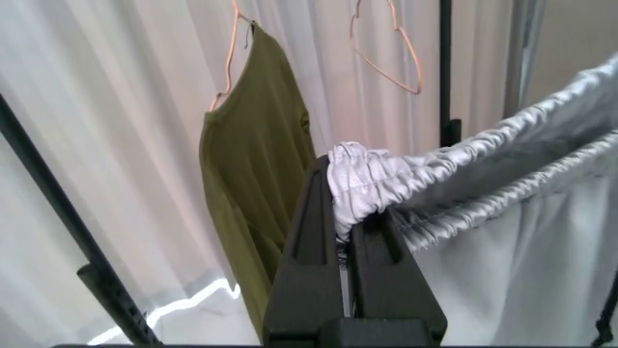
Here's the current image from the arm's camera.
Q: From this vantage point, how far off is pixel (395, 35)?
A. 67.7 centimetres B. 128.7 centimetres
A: B
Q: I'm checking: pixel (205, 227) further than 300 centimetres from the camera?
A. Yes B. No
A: B
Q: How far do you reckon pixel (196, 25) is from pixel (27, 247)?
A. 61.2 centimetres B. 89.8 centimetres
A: B
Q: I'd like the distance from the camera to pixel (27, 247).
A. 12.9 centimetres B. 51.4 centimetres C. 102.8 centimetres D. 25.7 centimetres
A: C
